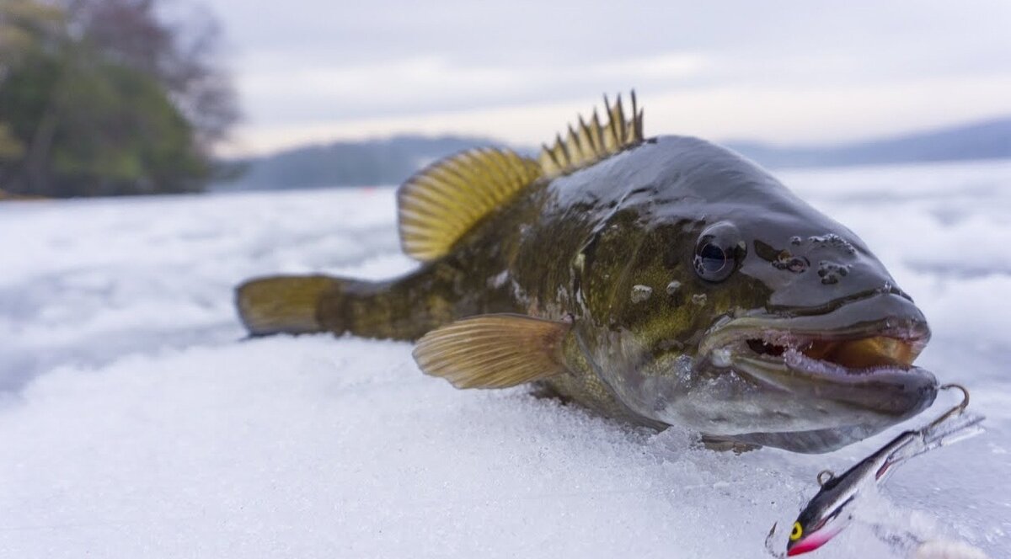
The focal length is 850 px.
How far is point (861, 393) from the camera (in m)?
0.21
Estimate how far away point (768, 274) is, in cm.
23.9
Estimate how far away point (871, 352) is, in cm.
22.7
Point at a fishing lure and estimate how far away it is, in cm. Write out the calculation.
Pixel: (870, 475)
Opposite edges: (772, 552), (967, 404)
Size in the image = √((967 - 772)² + (552 - 404)²) = 245 px
Real size ≈ 6.3 cm
Distance from the camera = focal length × real size / size in the image = 850 × 6.3 / 245 = 21.9 cm
